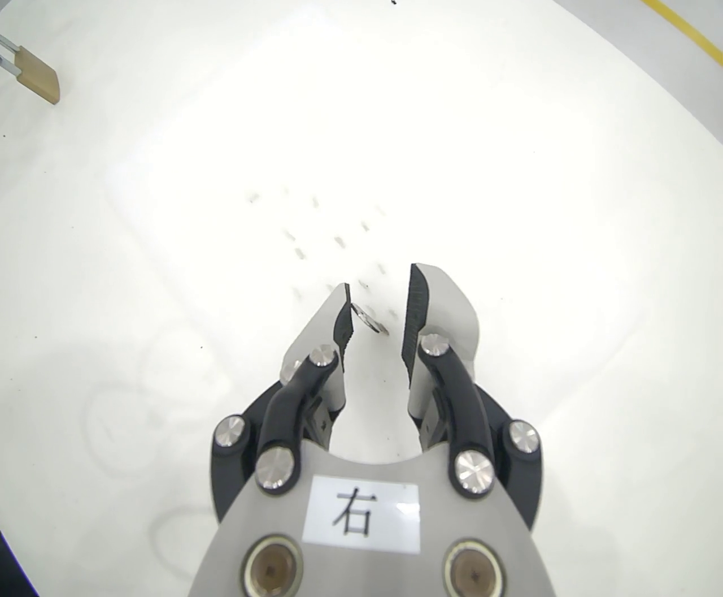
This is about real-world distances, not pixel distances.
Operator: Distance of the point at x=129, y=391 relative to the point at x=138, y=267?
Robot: About 3.5 inches
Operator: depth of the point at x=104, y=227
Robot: About 7.8 inches
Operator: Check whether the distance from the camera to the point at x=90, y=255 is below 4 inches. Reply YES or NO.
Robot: NO
